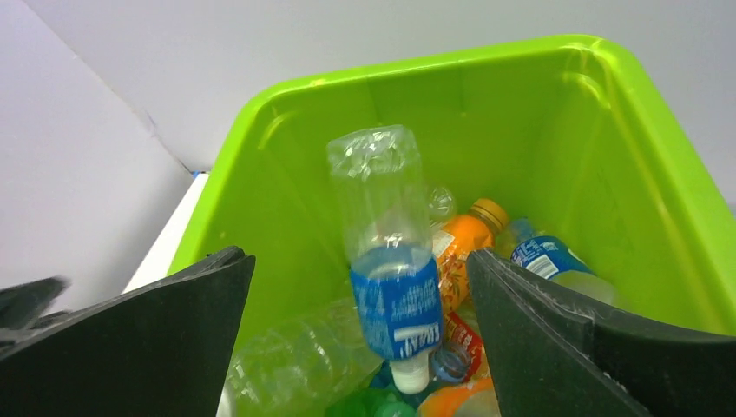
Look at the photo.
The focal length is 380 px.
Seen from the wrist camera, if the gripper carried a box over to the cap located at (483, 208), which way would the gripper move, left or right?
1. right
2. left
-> 1
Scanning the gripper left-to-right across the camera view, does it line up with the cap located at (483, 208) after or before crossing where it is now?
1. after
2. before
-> 1
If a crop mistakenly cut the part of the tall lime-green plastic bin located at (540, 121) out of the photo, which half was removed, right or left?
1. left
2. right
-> 2
